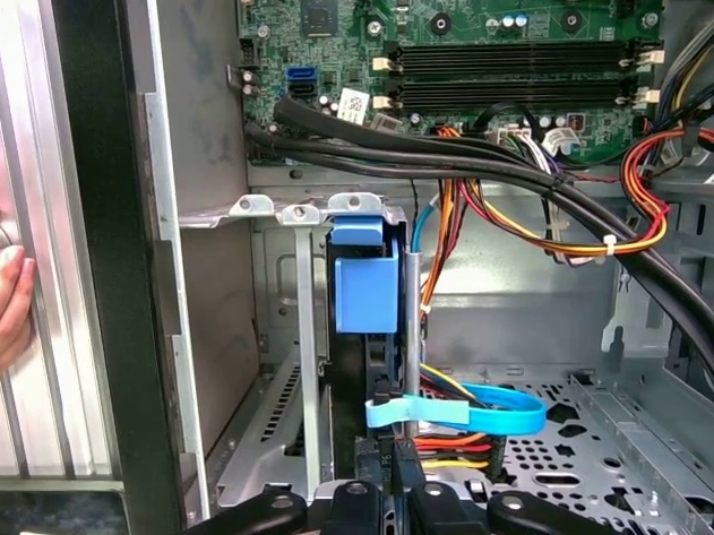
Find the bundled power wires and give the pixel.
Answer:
(652, 207)

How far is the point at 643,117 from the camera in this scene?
25.8 centimetres

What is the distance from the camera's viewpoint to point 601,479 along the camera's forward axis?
0.701 feet

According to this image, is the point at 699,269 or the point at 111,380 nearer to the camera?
the point at 111,380

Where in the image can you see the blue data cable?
(472, 411)

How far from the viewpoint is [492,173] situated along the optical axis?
0.714ft

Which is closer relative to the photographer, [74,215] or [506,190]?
[506,190]

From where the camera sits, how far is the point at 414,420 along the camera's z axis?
15.4 centimetres

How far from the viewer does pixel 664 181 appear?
9.69 inches

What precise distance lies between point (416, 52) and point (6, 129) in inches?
11.18

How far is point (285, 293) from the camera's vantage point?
0.316 m

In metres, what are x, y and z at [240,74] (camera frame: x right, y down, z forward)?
(-0.070, -0.116, 0.268)

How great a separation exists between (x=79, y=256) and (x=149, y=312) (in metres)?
0.230

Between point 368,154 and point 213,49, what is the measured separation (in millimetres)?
106

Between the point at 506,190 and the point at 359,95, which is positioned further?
the point at 506,190

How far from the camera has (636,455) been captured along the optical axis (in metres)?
0.220

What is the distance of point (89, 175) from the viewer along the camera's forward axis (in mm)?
133

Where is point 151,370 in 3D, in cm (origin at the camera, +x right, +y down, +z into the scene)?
(-6.7, 3.4, 14.5)

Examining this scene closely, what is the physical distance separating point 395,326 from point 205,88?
160mm

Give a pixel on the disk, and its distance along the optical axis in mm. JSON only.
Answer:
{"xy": [364, 291], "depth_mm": 152}
